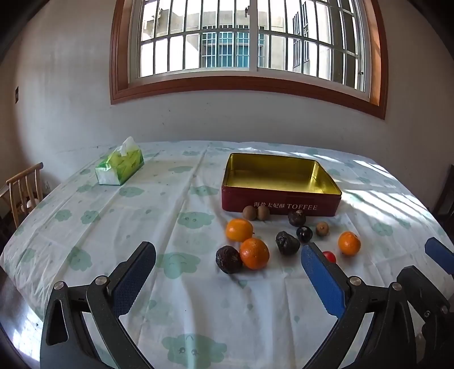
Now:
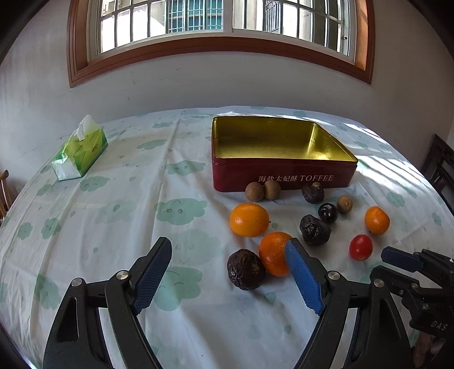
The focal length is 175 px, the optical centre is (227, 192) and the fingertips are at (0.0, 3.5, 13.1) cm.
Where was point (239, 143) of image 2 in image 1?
[249, 176]
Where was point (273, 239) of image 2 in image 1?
[248, 241]
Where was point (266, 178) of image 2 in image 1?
[259, 204]
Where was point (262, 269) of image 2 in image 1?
[239, 261]
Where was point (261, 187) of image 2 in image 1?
[254, 210]
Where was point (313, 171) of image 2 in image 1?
[301, 201]
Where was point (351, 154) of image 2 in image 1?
[338, 189]
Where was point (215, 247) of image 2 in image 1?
[213, 245]
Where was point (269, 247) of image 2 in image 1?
[244, 245]
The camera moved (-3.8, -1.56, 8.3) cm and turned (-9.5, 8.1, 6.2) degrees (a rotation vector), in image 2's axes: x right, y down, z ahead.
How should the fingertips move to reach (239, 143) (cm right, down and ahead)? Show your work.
Same point in image 1: (249, 176)
Lens distortion: small
With the camera's turn undone = (249, 176) rotated by (9.5, -8.1, -6.2) degrees = (221, 145)
Shift in x = 221 - 239 = -18 px
Pixels from centre = 221 - 227 = -6 px
Depth = (focal length * move right - pixels from centre * move ahead) / shift = (175 * (-3.8) - (-6) * 8.3) / (-18) = (-665 - (-49.8)) / (-18) = -615.2 / (-18) = 34.2 cm
Right of the camera ≈ 2.2 cm
Down from the camera ≈ -9.8 cm
Offset = (right, down, depth) - fingertips = (2.2, -9.8, 34.2) - (0.0, 3.5, 13.1) = (2.2, -13.3, 21.1) cm
Between the fingers? no
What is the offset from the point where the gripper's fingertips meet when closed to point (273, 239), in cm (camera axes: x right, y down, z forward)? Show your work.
Same point in image 1: (248, 241)
Lens distortion: small
With the camera's turn undone = (248, 241) rotated by (9.5, -8.1, -6.2) degrees = (226, 209)
Shift in x = 226 - 273 = -47 px
Pixels from centre = 226 - 227 = -1 px
Depth = (focal length * move right - pixels from centre * move ahead) / shift = (175 * (-3.8) - (-1) * 8.3) / (-47) = (-665 - (-8.3)) / (-47) = -656.7 / (-47) = 14.0 cm
Right of the camera ≈ 3.9 cm
Down from the camera ≈ 3.9 cm
Offset = (right, down, depth) - fingertips = (3.9, 3.9, 14.0) - (0.0, 3.5, 13.1) = (3.9, 0.4, 0.9) cm
Between the fingers? maybe
